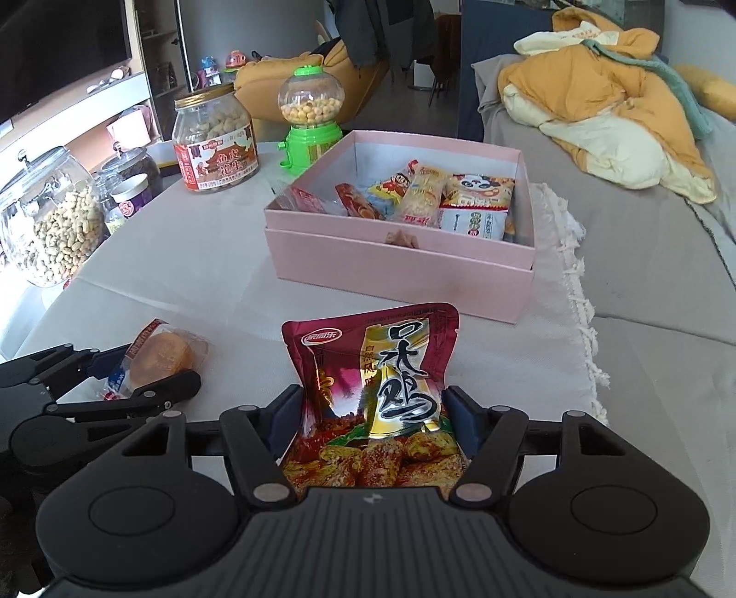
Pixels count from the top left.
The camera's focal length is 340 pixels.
Input: Which of the two, the spot at (557, 103) or the spot at (376, 209), is further from the camera? Reply in plain English.
Output: The spot at (557, 103) is the farther one.
Input: what depth is the spot at (526, 103) at
Use millimeters. Reply in plain English.
Output: I'd estimate 803 mm.
Input: In this picture, how far from the camera is the spot at (377, 204) (millimeters)? Reply in plain English.
Output: Around 309 mm.
Input: Say the depth of the spot at (79, 311). Use millimeters. Reply in plain English.
Output: It's roughly 272 mm from the lens.
Input: What's the distance to the spot at (367, 79) from the camera position (millimeters)? Reply in plain English.
Output: Estimated at 1324 mm.
Input: Tell me the distance from the viewpoint to the spot at (611, 348). Use millimeters. Reply in plain English.
Output: 331 mm or so.
Input: If you measured straight from the spot at (611, 348) to the spot at (557, 103) with a ruler, what would you get (millimeters)? Reply in plain English.
Output: About 747 mm.
